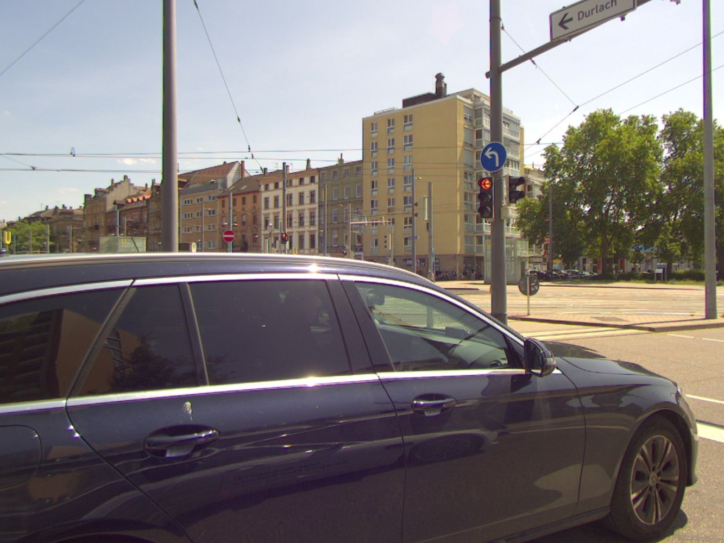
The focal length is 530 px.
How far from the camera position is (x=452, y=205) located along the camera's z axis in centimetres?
6880

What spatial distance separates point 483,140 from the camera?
11176mm

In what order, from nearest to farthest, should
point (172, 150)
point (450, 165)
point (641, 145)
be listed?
point (172, 150) < point (641, 145) < point (450, 165)

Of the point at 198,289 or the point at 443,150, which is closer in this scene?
the point at 198,289

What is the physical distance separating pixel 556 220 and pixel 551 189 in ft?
16.6

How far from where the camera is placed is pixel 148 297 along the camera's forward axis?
189 centimetres

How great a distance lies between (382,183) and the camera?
75.9m

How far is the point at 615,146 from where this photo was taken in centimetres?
5894

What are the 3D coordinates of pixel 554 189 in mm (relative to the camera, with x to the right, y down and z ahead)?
(23850, -9753, 67769)

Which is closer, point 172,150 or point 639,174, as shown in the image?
point 172,150

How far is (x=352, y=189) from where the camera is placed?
7964 cm

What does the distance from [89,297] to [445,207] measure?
69053mm

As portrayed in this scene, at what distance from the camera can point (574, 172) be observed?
69.8 meters

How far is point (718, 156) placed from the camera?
64.9 meters

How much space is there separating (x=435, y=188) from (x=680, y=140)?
2842 cm

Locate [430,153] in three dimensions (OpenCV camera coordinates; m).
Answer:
(8.92, -14.88, 70.80)

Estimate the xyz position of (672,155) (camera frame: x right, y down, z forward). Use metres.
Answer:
(34.74, -12.55, 61.87)

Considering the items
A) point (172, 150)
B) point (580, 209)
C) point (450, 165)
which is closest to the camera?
point (172, 150)

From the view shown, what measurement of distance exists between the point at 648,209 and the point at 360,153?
124 ft

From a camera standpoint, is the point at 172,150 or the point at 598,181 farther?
the point at 598,181

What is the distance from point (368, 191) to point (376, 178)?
7.07 feet

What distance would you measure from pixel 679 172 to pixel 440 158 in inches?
1095

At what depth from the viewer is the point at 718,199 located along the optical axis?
2426 inches
